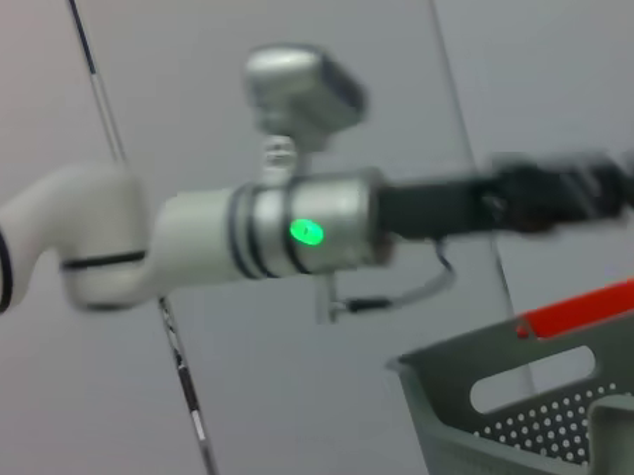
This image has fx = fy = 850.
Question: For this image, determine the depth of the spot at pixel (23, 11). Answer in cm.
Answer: 85.7 cm

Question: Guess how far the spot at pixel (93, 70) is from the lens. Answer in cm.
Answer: 87.1 cm

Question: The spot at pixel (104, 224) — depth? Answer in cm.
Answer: 57.9 cm

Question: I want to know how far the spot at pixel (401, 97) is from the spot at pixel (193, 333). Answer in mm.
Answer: 341 mm

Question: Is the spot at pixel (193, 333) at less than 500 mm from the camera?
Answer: no

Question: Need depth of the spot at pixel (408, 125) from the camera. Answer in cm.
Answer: 94.1 cm

